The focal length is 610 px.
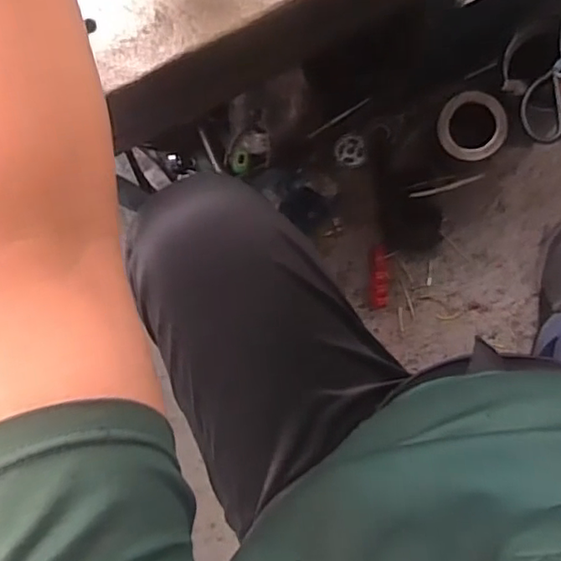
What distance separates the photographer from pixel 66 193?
267 mm

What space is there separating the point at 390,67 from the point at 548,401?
2.172ft

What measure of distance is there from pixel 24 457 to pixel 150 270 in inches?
11.36

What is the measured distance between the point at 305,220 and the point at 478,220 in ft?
0.867

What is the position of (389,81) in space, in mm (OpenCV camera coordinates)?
(169, -308, 944)

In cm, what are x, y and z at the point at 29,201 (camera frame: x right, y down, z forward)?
(-10.5, -3.3, 25.4)

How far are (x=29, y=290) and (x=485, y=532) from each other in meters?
0.250

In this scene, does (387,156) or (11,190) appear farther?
(387,156)

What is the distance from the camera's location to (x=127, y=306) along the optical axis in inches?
11.49

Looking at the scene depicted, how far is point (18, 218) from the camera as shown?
25.0 cm

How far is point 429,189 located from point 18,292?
29.45 inches

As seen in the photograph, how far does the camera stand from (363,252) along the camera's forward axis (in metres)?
0.920

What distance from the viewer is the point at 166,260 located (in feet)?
1.632

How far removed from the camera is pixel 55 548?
22.0 centimetres

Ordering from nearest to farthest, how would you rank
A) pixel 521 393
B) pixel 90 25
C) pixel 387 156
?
pixel 521 393
pixel 90 25
pixel 387 156

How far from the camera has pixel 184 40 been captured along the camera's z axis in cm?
52.7

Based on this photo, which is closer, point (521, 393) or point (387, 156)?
point (521, 393)

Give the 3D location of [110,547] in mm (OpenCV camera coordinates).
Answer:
(-65, 102, 231)

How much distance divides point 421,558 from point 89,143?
0.254 m

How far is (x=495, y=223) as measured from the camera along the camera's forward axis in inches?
36.06

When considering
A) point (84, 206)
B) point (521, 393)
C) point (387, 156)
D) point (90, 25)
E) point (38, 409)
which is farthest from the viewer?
point (387, 156)

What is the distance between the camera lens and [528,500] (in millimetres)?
346

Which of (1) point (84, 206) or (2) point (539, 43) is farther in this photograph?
(2) point (539, 43)
